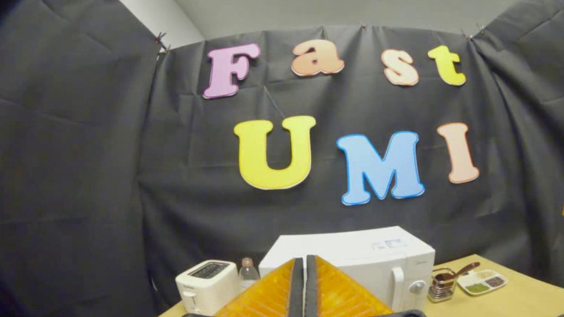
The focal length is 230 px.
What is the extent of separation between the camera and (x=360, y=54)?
1.053 meters

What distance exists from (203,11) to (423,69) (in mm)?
2497

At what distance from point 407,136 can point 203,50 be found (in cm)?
123.2

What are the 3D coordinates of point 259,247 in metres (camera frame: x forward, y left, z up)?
(0.879, 0.098, -0.419)

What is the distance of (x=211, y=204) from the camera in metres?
0.923

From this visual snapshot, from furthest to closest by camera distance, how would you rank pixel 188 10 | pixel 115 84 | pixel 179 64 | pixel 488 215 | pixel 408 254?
1. pixel 188 10
2. pixel 179 64
3. pixel 115 84
4. pixel 488 215
5. pixel 408 254

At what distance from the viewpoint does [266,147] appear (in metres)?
0.968

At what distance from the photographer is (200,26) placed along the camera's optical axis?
2332 millimetres

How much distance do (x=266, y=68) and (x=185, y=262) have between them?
1.158 meters

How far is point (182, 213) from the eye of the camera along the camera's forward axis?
3.018 ft

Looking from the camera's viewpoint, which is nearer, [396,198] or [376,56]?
[396,198]

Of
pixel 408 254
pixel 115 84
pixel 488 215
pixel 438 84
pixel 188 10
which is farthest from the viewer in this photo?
pixel 188 10

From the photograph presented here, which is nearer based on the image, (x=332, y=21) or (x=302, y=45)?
(x=302, y=45)

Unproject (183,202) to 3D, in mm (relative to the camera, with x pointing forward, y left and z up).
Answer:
(928, 438, -222)

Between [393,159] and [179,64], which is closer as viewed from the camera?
[393,159]

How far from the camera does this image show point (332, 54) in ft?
3.505

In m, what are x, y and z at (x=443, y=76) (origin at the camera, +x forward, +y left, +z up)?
(0.964, -0.885, 0.516)

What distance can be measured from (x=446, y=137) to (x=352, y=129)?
0.472m

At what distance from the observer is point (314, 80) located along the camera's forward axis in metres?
1.038

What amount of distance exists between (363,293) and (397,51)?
135.7 centimetres

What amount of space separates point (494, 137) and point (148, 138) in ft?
5.821

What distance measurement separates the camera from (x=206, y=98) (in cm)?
108.4

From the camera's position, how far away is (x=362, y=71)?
102.2 cm
